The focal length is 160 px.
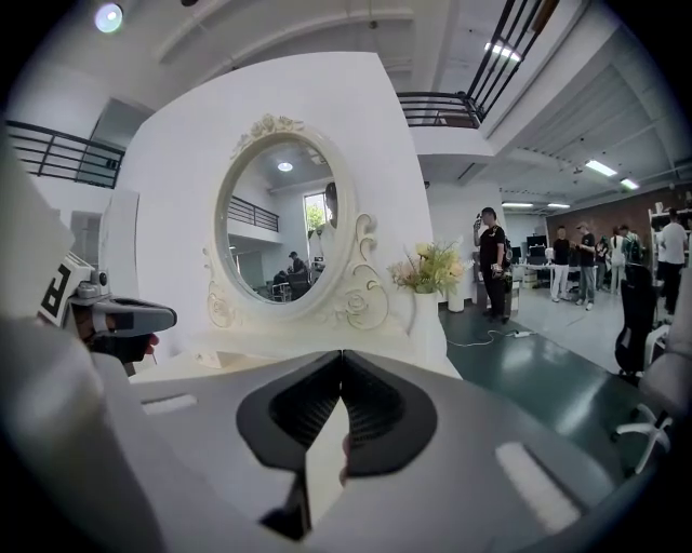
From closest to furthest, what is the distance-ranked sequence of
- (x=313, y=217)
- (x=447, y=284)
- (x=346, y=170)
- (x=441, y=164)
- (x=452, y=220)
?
(x=447, y=284)
(x=346, y=170)
(x=313, y=217)
(x=441, y=164)
(x=452, y=220)

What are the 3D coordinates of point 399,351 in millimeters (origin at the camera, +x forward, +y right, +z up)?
(339, 128, -180)

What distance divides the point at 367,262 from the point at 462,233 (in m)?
3.189

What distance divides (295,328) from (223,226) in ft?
1.532

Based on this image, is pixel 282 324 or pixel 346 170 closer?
pixel 346 170

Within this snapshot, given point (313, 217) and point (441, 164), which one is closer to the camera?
point (313, 217)

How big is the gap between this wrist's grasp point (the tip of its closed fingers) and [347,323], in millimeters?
350

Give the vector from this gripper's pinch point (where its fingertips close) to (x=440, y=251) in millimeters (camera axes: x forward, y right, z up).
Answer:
(222, 223, 100)

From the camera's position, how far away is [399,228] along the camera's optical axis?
0.430 metres

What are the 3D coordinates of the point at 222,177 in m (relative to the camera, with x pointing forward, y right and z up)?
(0.485, -0.456, 0.359)

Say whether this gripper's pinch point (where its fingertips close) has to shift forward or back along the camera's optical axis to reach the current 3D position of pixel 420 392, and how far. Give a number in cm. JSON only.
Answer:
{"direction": "back", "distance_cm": 5.3}

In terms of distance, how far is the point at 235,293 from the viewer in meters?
0.501

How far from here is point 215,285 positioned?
0.522 metres

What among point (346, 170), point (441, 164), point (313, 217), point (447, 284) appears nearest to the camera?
point (447, 284)

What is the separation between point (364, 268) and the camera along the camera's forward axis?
0.428 meters

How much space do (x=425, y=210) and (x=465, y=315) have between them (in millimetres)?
2916

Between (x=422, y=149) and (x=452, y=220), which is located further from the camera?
(x=452, y=220)

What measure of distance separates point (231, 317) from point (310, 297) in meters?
0.338

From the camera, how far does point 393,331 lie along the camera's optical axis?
429 millimetres

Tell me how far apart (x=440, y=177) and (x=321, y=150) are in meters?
3.090

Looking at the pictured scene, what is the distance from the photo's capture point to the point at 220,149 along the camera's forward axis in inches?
19.05

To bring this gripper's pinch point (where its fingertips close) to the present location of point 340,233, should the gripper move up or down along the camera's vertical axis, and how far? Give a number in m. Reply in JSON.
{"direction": "up", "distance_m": 0.156}

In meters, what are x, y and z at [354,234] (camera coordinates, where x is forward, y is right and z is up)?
(0.421, 0.029, 0.098)

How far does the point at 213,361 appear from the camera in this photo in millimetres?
414

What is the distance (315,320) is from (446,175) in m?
3.280

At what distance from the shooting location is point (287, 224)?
502 millimetres

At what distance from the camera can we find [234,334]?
503mm
